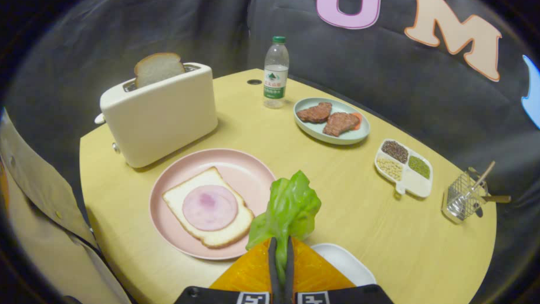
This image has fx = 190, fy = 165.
In this photo, of pixel 313,237 and the leafy greens at pixel 288,207, the more distant one is pixel 313,237.
Measured from the camera, the bread slice at pixel 158,67 is 26.5cm away.
From where the picture was taken, pixel 188,257 is about 21.9cm away.
The range from the camera to pixel 238,167 is 33.4cm.
Given pixel 272,57 and pixel 215,237, the farther one from the lens is pixel 272,57.
As far as I can tell, pixel 131,181 is 30.6cm from the camera.
Measured from the camera, pixel 167,107 is 29.4cm away.
The real-world distance between the leafy greens at pixel 288,207 and the bread slice at pixel 158,67 is approximately 33.1cm.
